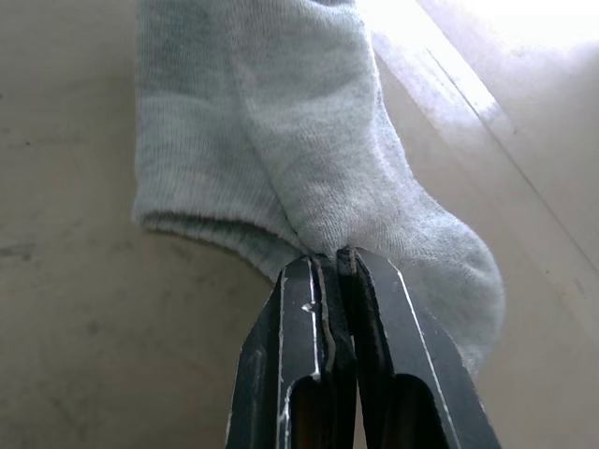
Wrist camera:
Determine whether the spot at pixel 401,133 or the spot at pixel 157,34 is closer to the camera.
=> The closer one is the spot at pixel 157,34.
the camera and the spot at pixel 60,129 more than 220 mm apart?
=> nope
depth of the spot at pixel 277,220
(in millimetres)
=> The depth is 103 mm.
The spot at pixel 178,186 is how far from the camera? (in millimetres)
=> 101 mm or so.
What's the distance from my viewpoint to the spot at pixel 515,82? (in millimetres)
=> Close to 217 mm.
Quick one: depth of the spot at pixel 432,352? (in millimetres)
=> About 61 mm from the camera.
